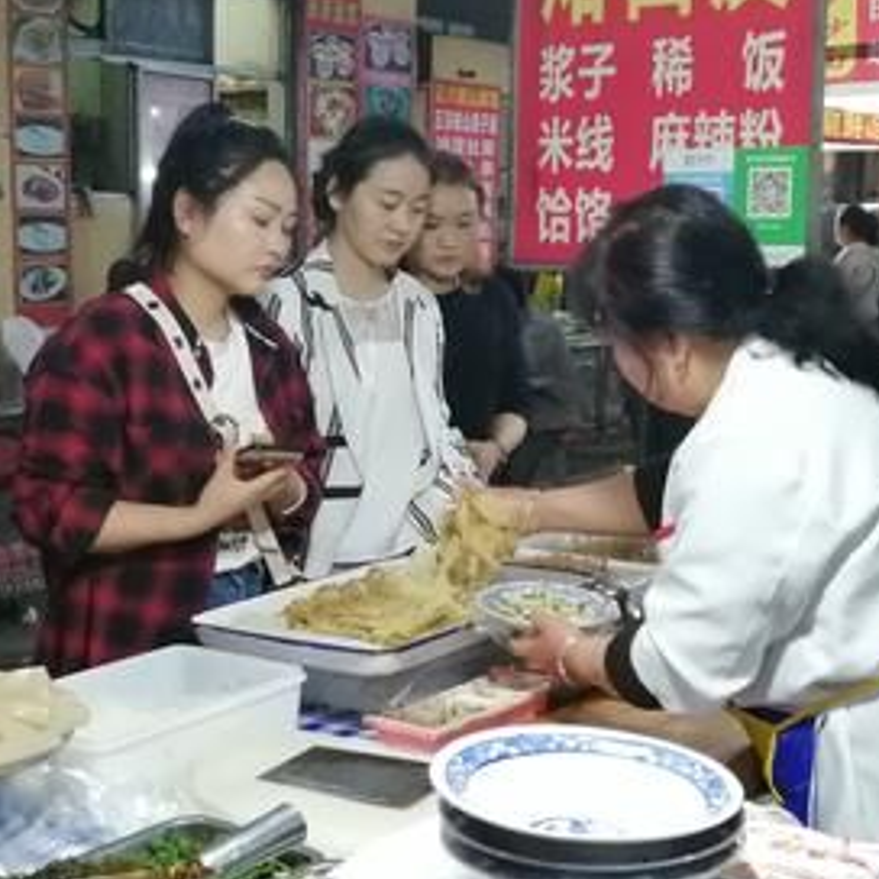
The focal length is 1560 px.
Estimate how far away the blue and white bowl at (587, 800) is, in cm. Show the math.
Opposite edges: (433, 789), (744, 808)
Physical size ≈ 29.7 cm
Size in the image = √((744 - 433)² + (808 - 789)²) = 312 px
Distance = focal length × physical size / size in the image = 1560 × 29.7 / 312 = 148.5 cm
